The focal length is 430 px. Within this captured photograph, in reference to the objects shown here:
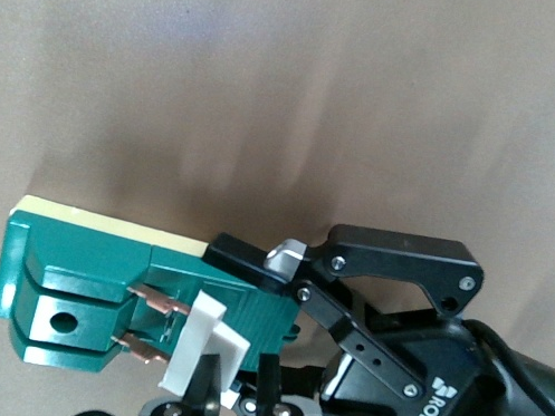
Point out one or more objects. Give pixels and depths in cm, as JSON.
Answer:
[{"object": "slim dark-green plastic load switch", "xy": [112, 296], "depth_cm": 14.4}]

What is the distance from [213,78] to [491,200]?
14.6 centimetres

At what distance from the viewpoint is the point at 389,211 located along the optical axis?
0.672 feet

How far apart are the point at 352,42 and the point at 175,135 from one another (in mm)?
79

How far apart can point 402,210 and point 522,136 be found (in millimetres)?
66

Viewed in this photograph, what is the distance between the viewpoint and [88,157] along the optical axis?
169 mm

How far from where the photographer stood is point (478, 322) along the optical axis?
17.6 cm

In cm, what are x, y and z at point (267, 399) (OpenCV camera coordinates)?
(-0.3, 5.6, 12.4)

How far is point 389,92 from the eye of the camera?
0.184 m

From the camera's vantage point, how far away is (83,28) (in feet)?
0.503

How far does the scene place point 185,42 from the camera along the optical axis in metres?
0.162

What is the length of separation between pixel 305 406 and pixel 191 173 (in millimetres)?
108

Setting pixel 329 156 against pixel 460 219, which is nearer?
pixel 329 156

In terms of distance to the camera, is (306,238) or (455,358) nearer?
(455,358)

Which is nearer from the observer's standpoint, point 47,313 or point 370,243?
point 47,313

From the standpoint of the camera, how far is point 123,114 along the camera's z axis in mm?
166

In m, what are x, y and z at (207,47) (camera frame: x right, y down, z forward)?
(-0.027, -0.060, 0.164)

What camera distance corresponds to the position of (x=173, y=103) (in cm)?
16.8
